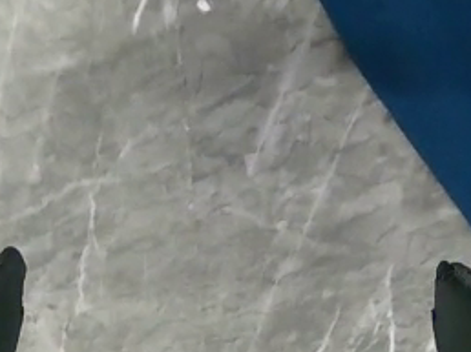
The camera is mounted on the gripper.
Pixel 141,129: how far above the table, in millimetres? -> It's 0 mm up.
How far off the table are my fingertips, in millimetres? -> I'd estimate 98 mm.
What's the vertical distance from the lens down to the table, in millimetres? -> It's 224 mm up.
